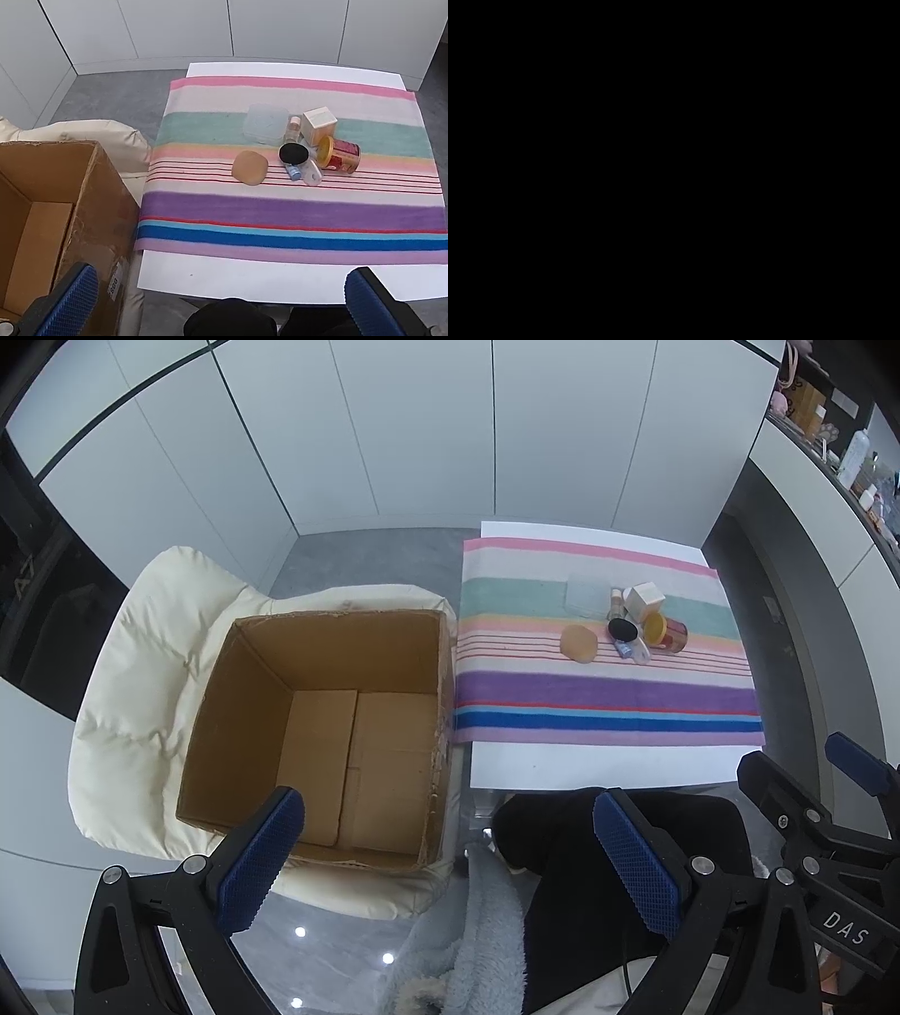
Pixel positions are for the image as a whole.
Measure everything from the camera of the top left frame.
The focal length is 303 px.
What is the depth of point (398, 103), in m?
0.596
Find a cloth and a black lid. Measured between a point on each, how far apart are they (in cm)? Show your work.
Cloth: pixel (291, 216), depth ≈ 50.1 cm
Black lid: pixel (292, 152), depth ≈ 53.2 cm
Difference across the image ≈ 11.0 cm
Depth difference = 53.2 - 50.1 = 3.1 cm
Total distance = √(difference across the image² + depth difference²) = √(11.0² + 3.1²) = 11.4 cm
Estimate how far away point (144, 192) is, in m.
0.566
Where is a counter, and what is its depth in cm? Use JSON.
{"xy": [291, 279], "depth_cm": 44.9}
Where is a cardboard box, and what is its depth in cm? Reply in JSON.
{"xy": [22, 225], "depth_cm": 57.9}
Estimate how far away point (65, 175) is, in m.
0.494
